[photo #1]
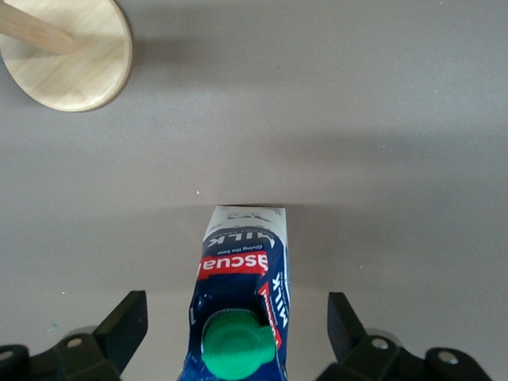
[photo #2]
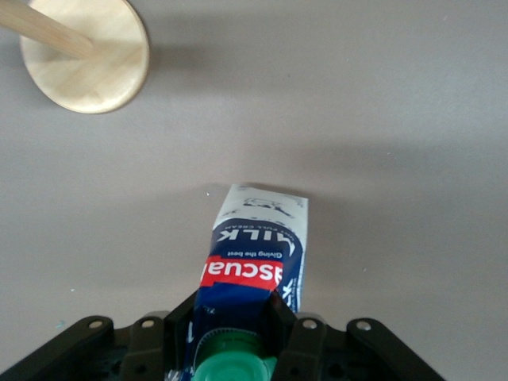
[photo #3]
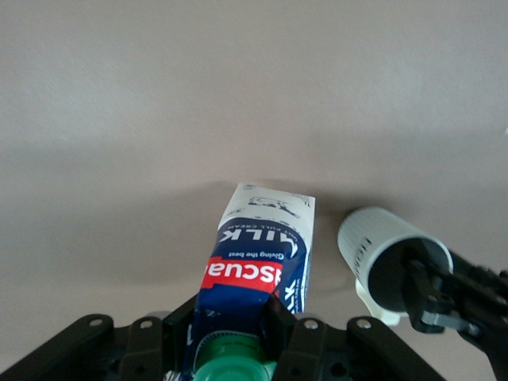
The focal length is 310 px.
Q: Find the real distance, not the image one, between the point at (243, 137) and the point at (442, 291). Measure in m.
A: 0.238
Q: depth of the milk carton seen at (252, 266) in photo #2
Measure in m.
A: 0.142
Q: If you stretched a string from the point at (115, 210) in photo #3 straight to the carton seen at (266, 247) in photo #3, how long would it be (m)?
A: 0.267
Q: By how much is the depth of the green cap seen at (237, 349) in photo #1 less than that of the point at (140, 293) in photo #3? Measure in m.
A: 0.237
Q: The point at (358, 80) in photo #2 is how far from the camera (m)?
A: 0.312
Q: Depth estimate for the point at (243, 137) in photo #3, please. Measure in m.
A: 0.340
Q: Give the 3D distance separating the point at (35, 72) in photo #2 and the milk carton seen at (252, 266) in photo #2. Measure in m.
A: 0.316
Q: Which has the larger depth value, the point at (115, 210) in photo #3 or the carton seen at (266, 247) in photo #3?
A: point at (115, 210) in photo #3
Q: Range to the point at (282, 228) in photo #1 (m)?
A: 0.266
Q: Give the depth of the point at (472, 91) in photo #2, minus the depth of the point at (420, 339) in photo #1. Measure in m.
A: -0.054
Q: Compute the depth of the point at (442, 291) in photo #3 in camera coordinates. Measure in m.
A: 0.253
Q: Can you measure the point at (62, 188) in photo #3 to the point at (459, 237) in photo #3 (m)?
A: 0.474
